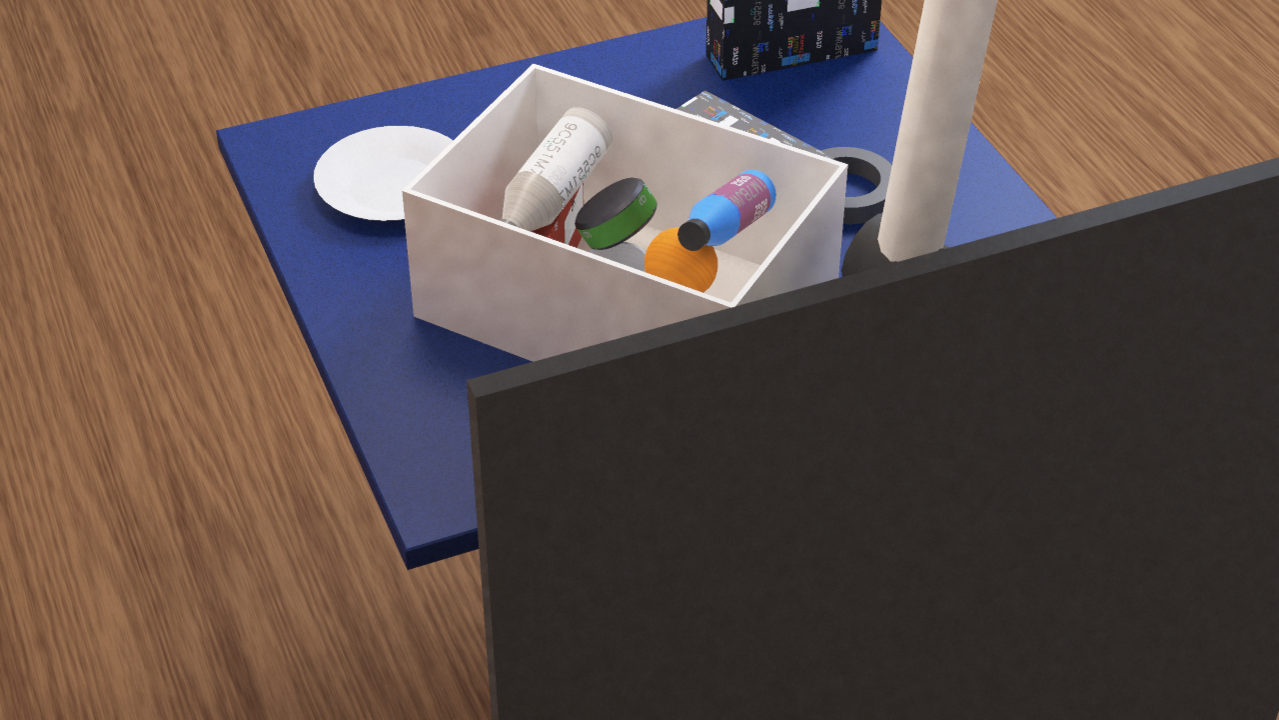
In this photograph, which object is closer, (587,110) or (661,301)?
(661,301)

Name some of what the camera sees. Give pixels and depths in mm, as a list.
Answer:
- can (616,213): 2177 mm

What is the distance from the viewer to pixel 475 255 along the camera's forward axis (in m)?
2.176

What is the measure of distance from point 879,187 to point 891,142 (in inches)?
4.86

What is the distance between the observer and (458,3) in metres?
4.182

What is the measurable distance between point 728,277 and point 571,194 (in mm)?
213

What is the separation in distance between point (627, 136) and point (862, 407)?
2.405ft

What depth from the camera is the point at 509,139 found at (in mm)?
2335

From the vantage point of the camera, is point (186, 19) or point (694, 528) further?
point (186, 19)

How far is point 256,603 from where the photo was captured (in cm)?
302.7

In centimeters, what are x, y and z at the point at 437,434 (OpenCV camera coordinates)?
(-20.5, 7.5, 215.1)

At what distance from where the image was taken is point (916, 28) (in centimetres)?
411.6

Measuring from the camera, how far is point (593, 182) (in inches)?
94.36

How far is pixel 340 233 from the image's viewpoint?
2.391m

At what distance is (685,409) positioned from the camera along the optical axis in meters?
1.599

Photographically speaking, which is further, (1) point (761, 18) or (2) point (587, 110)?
(1) point (761, 18)

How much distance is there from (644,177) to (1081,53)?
193.4 centimetres

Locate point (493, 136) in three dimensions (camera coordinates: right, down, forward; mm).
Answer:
(-158, -241, 2299)
